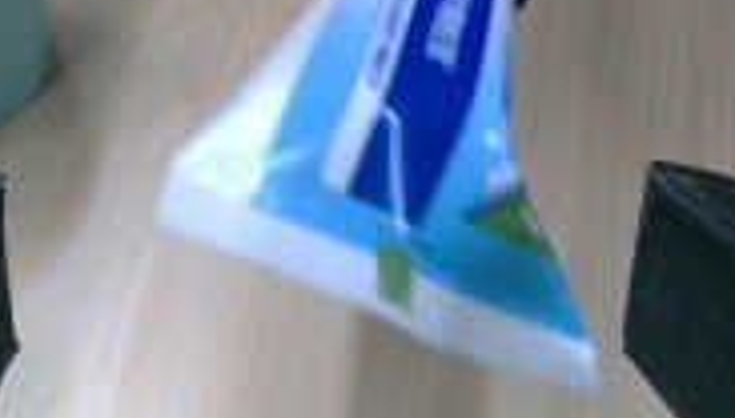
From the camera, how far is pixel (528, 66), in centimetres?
30.6 centimetres
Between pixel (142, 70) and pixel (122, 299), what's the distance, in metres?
0.080 metres
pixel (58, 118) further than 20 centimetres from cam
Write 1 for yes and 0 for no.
1
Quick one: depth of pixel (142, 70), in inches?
11.0 inches
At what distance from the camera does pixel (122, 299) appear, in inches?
9.6 inches
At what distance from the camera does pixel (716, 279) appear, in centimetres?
8.2 centimetres
